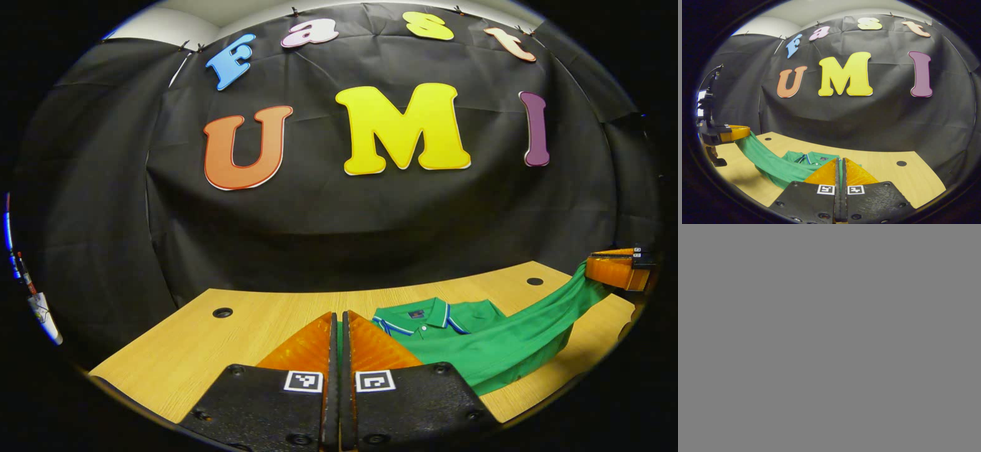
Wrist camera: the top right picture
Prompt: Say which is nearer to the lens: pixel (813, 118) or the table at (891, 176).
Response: The table at (891, 176).

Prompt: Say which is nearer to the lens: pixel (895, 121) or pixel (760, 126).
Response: Pixel (895, 121).

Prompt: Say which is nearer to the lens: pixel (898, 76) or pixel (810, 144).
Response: Pixel (898, 76).

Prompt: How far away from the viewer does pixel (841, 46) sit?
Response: 54.8cm.

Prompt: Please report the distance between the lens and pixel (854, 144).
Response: 57.4cm.

